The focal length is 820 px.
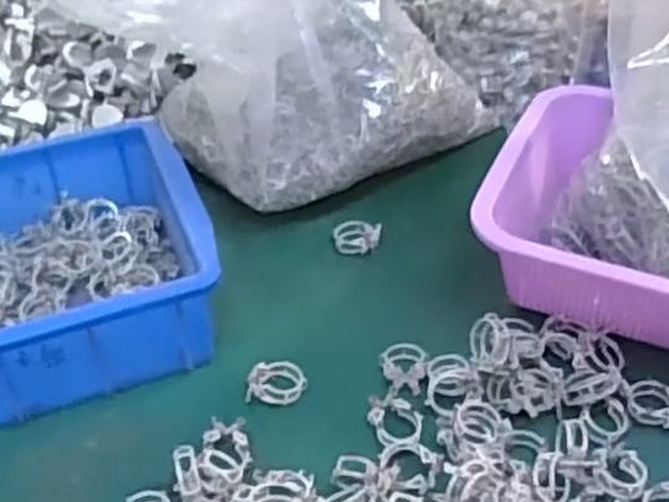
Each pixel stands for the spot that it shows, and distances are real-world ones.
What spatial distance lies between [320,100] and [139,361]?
213 millimetres

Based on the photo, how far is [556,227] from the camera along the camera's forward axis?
0.54 metres

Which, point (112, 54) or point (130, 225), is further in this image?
point (112, 54)

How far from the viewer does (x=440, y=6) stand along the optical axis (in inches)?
26.72

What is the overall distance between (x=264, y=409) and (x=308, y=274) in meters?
0.11

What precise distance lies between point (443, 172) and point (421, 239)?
84 mm

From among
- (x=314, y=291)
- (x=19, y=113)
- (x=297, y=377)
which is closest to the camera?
(x=297, y=377)

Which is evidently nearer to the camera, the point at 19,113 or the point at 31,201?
the point at 31,201

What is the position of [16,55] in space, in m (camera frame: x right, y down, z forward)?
(-0.254, -0.156, 0.662)

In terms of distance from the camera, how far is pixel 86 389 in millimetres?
465

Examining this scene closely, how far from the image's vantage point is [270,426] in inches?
17.94

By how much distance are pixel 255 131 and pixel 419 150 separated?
0.419 feet

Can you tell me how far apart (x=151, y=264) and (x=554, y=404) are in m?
0.26

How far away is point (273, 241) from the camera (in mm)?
572

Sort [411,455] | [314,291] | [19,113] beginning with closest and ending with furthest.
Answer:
[411,455], [314,291], [19,113]

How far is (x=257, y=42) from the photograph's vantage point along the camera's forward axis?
1.796 ft

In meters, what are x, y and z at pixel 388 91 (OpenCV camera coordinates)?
(0.037, -0.111, 0.567)

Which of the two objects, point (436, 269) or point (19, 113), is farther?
point (19, 113)

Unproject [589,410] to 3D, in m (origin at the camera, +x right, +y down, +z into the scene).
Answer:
(0.138, 0.086, 0.442)

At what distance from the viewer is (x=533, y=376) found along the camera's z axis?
0.45m

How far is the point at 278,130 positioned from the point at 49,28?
239mm

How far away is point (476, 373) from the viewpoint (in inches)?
17.68

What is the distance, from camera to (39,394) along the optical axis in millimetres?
454
